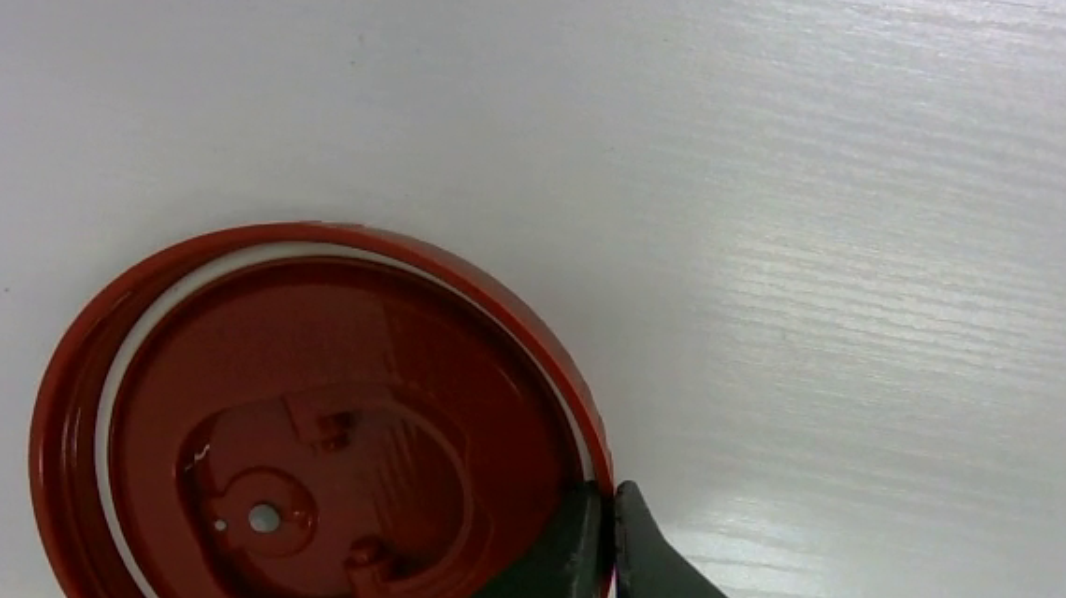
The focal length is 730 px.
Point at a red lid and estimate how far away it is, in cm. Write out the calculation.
Position in the image: (302, 421)
Opposite edges: (31, 427), (596, 416)
Apparent span = √((596 − 31)² + (427 − 416)²) = 565 px
Physical span ≈ 11.5 cm
Distance from the camera = focal length × physical span ÷ apparent span = 730 × 11.5 ÷ 565 = 14.9 cm
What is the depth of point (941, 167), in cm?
13.4
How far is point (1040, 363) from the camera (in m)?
0.144
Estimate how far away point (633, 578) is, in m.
0.093
